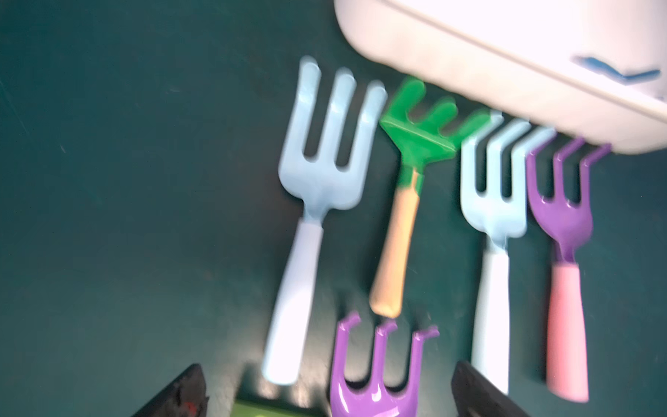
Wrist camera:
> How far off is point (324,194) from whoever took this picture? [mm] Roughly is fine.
190 mm.
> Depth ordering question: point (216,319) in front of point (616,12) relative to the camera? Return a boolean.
True
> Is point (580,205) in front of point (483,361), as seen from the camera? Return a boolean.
False
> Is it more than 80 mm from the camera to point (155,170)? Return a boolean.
True
